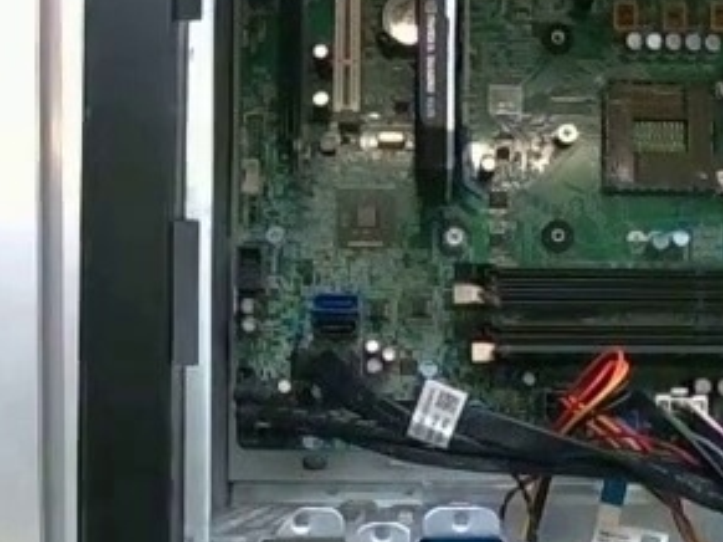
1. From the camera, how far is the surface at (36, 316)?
The depth is 39.5 cm.
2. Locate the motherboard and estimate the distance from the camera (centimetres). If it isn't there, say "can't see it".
(632, 130), 37.5 cm
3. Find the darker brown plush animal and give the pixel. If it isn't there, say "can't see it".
can't see it
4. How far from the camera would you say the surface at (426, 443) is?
Maybe 29.8 cm.
